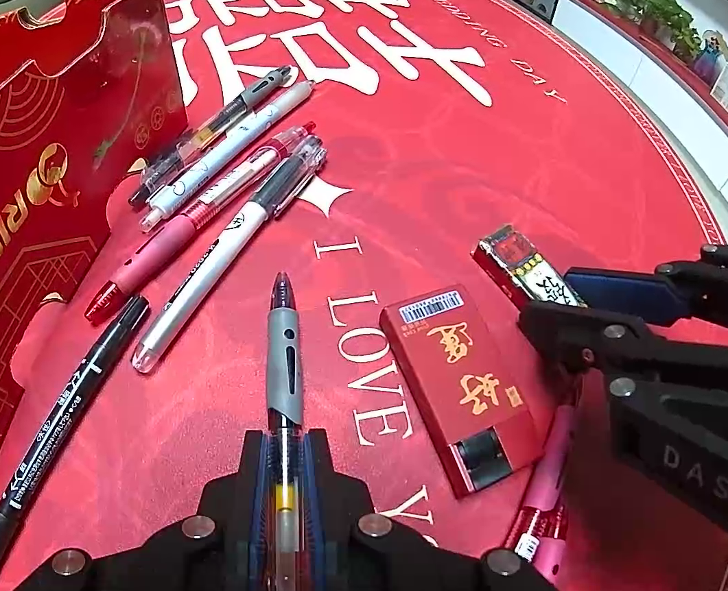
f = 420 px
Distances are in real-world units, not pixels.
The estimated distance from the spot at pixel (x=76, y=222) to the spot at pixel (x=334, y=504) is 14 centimetres.
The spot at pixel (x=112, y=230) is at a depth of 16 centimetres.
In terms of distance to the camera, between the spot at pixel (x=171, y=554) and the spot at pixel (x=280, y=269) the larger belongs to the spot at pixel (x=280, y=269).
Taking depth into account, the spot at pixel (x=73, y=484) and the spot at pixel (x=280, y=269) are 11 centimetres apart.
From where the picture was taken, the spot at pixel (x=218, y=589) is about 6 centimetres away.
